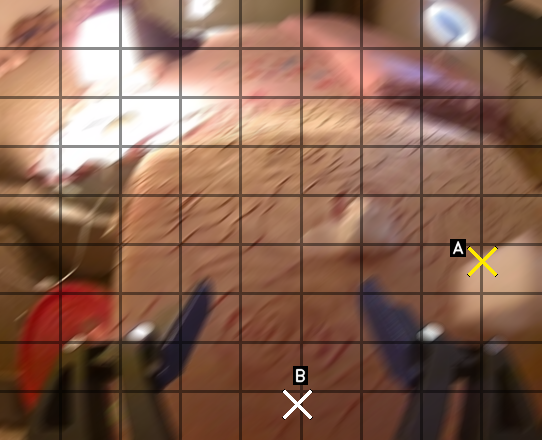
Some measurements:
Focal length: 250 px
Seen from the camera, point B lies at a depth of 11.5 centimetres.
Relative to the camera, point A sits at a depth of 16.9 centimetres.
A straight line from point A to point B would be 20.2 centimetres long.
